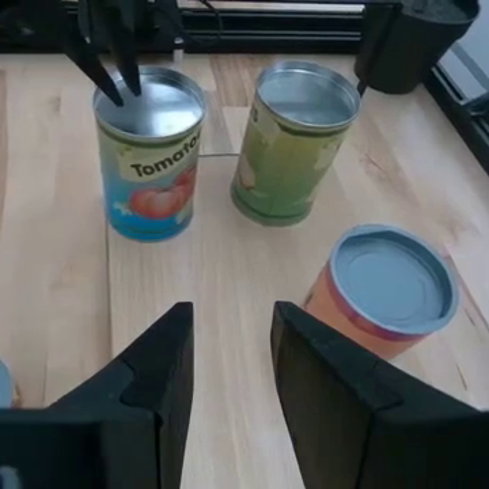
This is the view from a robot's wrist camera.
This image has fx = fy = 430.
Tell me the horizontal and vertical moves to align the end effector with the green can.
53 mm right and 20 mm up.

What's the remaining forward stroke to the green can?
The green can is 183 mm ahead.

